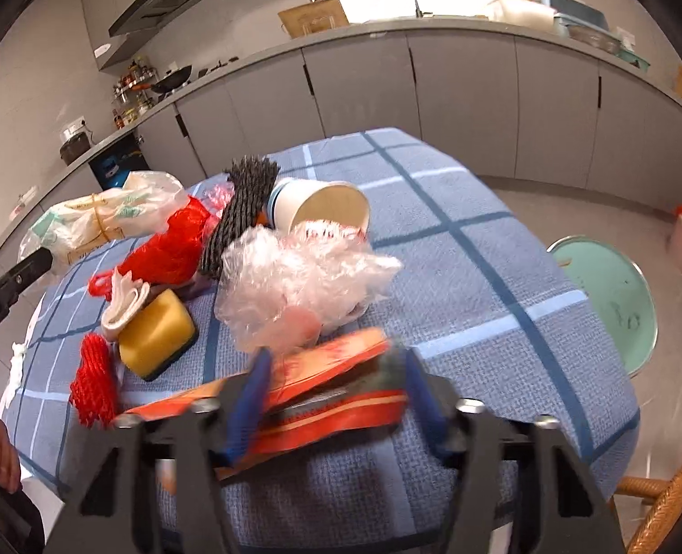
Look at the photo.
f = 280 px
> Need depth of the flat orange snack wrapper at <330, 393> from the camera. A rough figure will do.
11 cm.
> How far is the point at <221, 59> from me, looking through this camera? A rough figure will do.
130 cm.
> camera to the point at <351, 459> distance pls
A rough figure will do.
11 cm.
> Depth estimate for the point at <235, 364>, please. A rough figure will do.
17 cm.
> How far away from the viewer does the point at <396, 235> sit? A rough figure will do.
23 cm.
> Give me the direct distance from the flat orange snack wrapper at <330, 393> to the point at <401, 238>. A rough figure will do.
15 cm.
